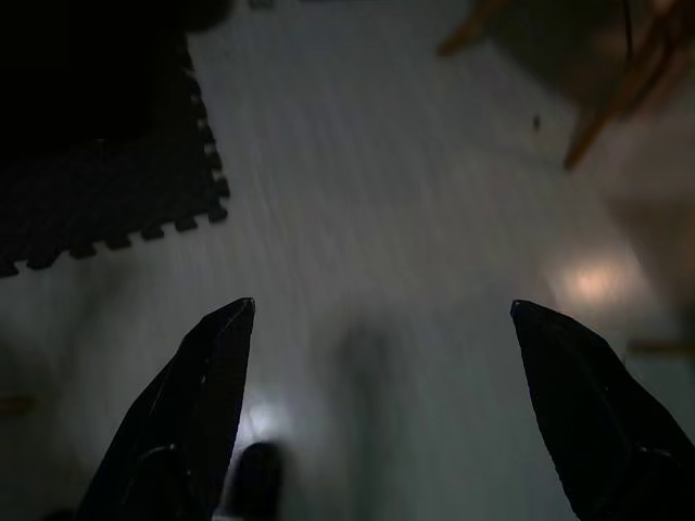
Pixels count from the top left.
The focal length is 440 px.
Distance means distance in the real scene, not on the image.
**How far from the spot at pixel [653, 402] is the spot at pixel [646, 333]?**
around 913 mm

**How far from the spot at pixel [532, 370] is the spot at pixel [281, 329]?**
around 654 mm

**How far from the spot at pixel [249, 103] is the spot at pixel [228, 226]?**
around 255 mm

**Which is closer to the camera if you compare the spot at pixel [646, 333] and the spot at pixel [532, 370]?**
the spot at pixel [532, 370]

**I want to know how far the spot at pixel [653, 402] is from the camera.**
around 75 mm

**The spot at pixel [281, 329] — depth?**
around 731 mm

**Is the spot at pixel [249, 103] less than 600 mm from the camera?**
no

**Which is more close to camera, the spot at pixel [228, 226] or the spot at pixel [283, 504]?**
the spot at pixel [283, 504]

